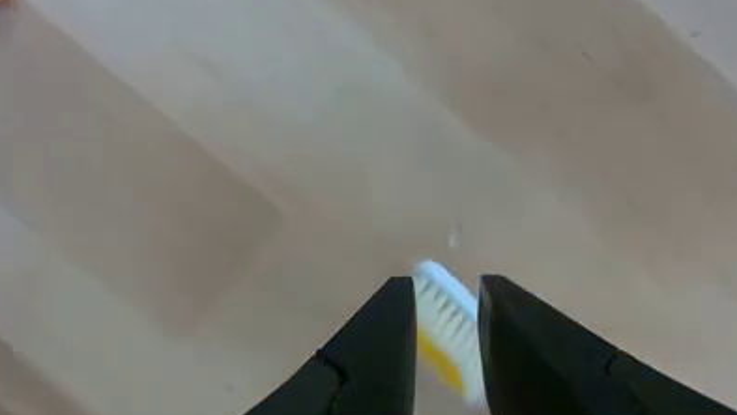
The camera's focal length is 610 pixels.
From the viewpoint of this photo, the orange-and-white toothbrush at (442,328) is 141 millimeters away.
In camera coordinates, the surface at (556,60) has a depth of 139 millimeters.
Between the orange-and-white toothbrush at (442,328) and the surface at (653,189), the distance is 60 millimeters.
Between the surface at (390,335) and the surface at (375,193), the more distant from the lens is the surface at (375,193).
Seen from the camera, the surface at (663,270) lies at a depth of 145 millimeters.
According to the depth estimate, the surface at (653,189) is 142 millimeters from the camera.
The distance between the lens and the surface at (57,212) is 155 millimeters.
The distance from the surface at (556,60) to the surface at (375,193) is 53 millimeters.
